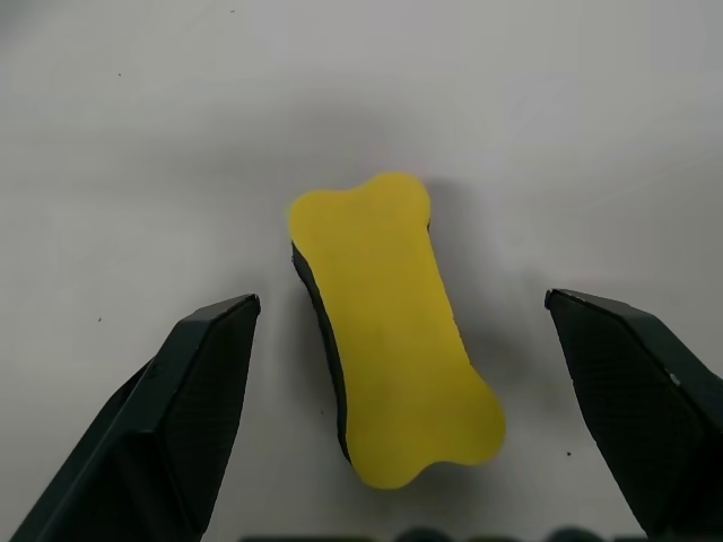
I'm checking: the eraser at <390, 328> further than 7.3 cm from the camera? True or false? True.
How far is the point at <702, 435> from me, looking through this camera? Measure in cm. Approximately 5.9 cm.
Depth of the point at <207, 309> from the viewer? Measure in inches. Approximately 3.4 in.
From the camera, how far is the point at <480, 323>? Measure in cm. Approximately 11.8 cm.
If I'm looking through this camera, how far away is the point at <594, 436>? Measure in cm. Approximately 8.4 cm.
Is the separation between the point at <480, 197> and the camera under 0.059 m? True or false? False.
